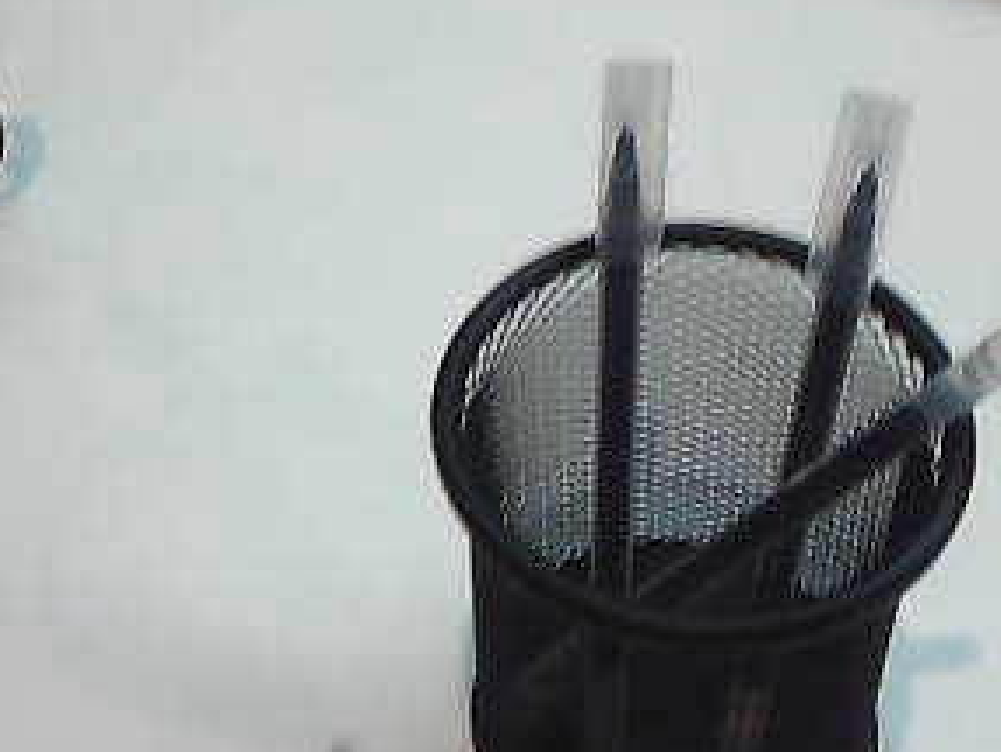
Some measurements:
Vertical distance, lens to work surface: 0.301 m
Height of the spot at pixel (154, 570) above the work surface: 0.000 m
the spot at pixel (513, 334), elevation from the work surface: 0.089 m
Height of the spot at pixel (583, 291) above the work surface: 0.090 m
